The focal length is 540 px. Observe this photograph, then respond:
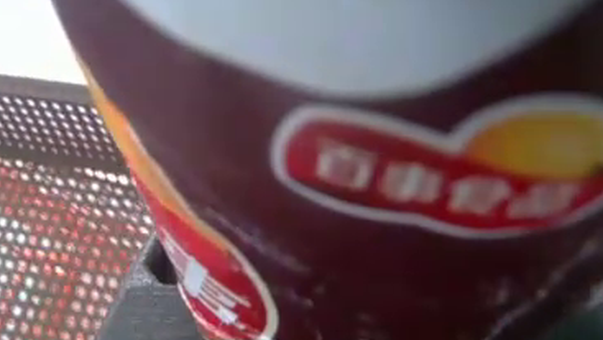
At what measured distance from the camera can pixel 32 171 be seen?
446 millimetres

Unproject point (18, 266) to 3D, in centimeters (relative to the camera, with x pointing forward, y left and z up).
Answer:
(42.2, 22.2, -7.6)

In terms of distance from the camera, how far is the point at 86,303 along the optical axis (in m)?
0.41

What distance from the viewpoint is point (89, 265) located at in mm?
423

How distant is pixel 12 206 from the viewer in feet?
1.44

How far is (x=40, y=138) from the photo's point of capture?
437 millimetres

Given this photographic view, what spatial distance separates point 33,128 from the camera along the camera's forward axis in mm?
433

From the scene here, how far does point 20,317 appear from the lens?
409mm

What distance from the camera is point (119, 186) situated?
0.45 metres

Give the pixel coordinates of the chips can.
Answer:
[421,165]
